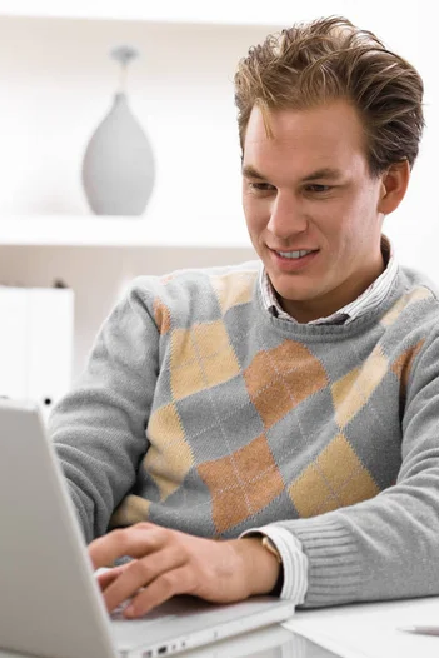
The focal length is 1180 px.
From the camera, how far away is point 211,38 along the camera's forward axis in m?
2.77

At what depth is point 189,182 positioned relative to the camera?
280 cm

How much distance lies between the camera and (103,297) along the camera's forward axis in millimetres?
2775

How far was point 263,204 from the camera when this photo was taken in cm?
145

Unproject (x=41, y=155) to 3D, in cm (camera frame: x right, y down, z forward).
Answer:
(-41, -40, 274)

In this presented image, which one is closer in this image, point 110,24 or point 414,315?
point 414,315

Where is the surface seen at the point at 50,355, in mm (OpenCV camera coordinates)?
(-364, 58, 2548)

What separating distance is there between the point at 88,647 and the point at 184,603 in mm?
170

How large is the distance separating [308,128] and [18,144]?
1.45 meters

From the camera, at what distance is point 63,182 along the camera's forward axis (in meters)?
2.75

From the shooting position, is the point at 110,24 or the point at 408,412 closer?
the point at 408,412

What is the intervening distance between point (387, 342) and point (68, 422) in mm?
410

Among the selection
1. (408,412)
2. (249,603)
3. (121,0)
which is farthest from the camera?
(121,0)

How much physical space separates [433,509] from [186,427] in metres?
0.40

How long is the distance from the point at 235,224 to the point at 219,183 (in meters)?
0.20

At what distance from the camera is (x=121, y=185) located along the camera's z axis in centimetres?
261

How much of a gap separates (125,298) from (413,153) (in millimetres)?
434

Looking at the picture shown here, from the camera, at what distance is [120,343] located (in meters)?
1.57

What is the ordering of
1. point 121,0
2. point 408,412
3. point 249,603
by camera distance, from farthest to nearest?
point 121,0 → point 408,412 → point 249,603

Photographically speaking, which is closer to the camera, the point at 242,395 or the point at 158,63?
the point at 242,395

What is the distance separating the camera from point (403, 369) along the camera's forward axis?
1.40 metres

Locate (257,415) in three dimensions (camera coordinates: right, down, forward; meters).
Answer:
(0.05, 0.11, 1.46)

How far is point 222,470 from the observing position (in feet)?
4.67
